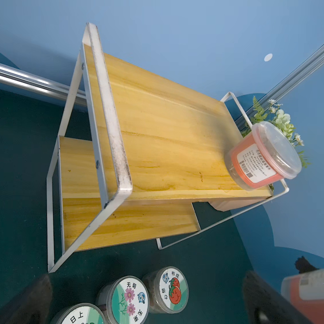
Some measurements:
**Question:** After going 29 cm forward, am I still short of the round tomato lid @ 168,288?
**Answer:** nope

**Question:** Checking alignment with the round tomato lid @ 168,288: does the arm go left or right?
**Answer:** The round tomato lid @ 168,288? right.

